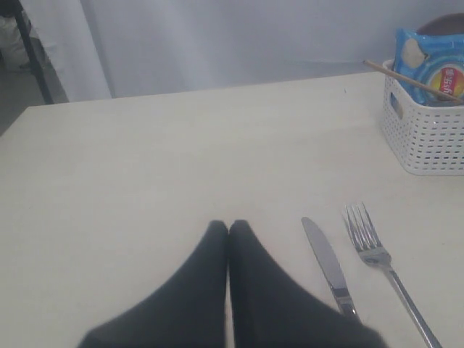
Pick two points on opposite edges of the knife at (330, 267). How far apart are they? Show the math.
Real size: about 1.7 cm
Edges: (322, 271), (339, 264)
Size in pixels = sqrt((339 - 322)^2 + (271 - 264)^2) = 18 px
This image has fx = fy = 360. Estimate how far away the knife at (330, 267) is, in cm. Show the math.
Distance from the camera = focal length * real size / size in pixels = 360 * 1.7 / 18 = 34.0 cm
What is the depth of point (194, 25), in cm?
75.3
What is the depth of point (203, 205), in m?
0.411
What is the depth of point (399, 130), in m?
0.434
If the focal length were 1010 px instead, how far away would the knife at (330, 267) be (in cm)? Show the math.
Distance from the camera = focal length * real size / size in pixels = 1010 * 1.7 / 18 = 95.4 cm
